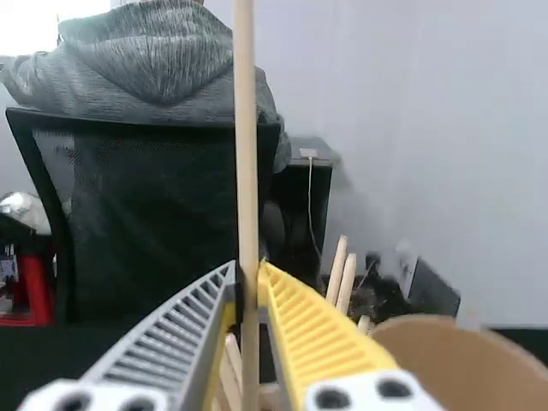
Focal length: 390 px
range to the seated person at (145,102) ... 64 centimetres
measured depth of the spot at (526,55) ... 91 centimetres
depth reading for the spot at (384,161) ... 159 centimetres
